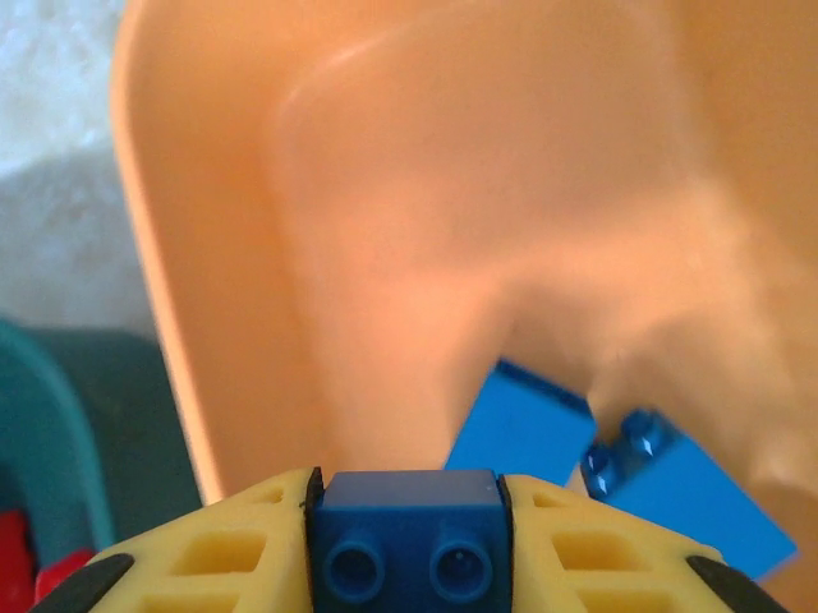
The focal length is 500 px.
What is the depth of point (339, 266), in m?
0.180
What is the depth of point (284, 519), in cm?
7.0
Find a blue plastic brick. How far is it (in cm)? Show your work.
Pixel: (413, 542)
Edges: (309, 541), (510, 541)
Size in pixels = 510 − 309 = 201 px
Real size ≈ 2.8 cm
Distance from the camera = focal length × real size ÷ size in pixels = 500 × 2.8 ÷ 201 = 7.0 cm
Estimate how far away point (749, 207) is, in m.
0.141
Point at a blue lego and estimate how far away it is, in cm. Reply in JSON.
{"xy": [655, 473], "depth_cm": 13.0}
